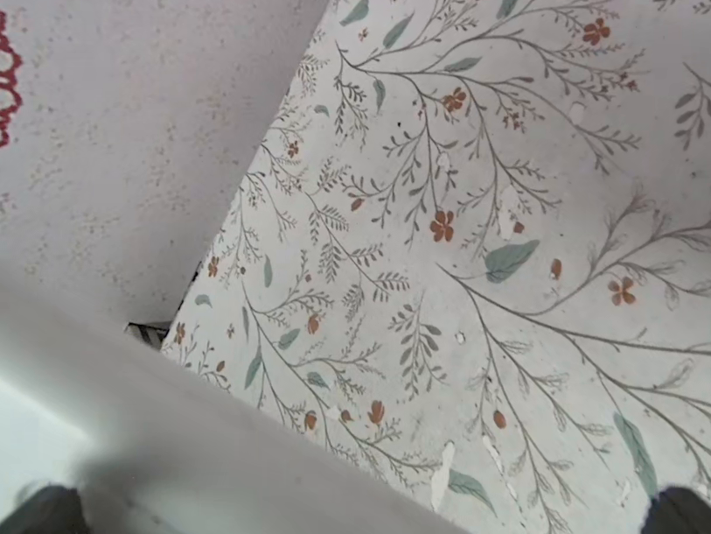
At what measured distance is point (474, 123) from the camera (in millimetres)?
335

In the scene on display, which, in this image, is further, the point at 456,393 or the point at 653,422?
the point at 456,393

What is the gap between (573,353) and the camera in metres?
0.27

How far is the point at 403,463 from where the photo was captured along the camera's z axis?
12.64 inches

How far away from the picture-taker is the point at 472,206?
324mm

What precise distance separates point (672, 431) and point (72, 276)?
509mm

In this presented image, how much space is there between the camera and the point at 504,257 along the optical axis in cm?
30.1

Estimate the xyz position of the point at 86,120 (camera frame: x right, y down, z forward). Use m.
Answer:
(-0.233, -0.122, 0.504)

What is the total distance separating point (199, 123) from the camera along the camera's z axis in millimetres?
557

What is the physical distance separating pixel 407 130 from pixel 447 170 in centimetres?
4.9

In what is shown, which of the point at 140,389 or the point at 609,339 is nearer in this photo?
the point at 140,389

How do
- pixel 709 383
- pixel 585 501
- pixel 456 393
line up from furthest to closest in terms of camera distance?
pixel 456 393, pixel 585 501, pixel 709 383

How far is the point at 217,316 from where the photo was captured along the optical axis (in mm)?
492

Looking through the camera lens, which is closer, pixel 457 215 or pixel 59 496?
pixel 59 496

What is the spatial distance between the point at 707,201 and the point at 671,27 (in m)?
0.08

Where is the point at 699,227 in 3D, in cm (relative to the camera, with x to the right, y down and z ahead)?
(14.0, -1.6, 23.6)

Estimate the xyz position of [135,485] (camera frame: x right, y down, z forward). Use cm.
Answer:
(-3.6, 3.2, 10.1)

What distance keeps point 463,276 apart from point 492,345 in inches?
1.57

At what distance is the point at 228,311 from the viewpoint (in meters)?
0.48

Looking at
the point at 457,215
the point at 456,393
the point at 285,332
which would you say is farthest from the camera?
the point at 285,332

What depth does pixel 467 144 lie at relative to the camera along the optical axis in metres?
0.34

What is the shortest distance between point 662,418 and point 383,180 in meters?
0.21
